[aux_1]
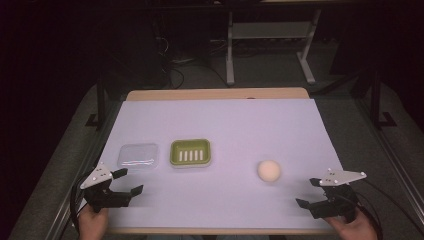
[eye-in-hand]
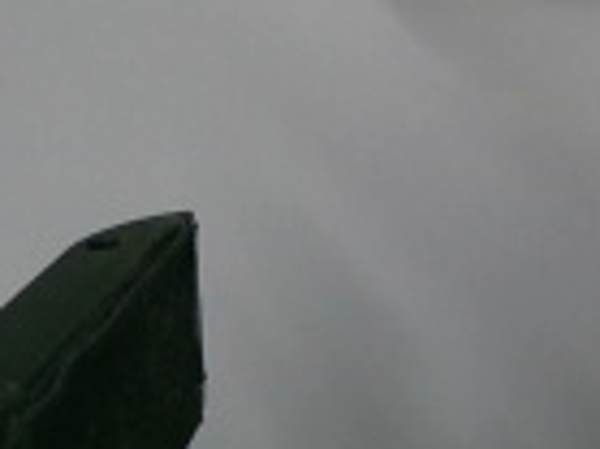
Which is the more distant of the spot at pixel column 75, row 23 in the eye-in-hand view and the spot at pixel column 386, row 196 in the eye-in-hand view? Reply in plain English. the spot at pixel column 75, row 23 in the eye-in-hand view
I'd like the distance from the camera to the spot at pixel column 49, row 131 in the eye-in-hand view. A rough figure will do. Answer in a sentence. I'd say 173 millimeters.
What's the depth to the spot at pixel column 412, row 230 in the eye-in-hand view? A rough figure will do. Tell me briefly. Roughly 152 millimeters.
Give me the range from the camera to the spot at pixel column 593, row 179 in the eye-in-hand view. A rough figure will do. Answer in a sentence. I'd say 150 millimeters.
